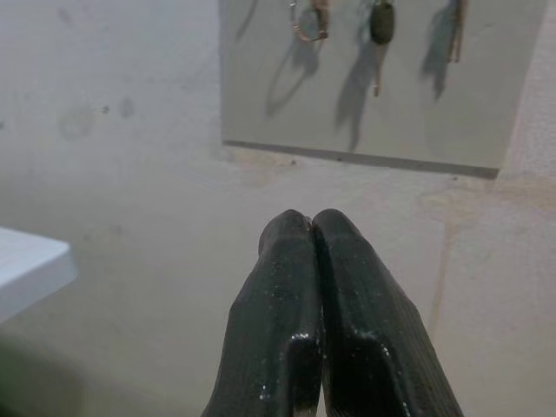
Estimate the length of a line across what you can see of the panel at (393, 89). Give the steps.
Real size ≈ 29.3 cm
Endpoints: (221, 89), (521, 89)
Size in the image = 521 - 221 = 300 px
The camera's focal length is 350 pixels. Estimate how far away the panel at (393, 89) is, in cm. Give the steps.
Distance = focal length × real size / size in the image = 350 × 29.3 / 300 = 34.2 cm
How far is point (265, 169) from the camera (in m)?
0.419
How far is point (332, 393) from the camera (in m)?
0.063
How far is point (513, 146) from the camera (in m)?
0.311
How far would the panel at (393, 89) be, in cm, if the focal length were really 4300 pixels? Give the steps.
Distance = focal length × real size / size in the image = 4300 × 29.3 / 300 = 420.0 cm
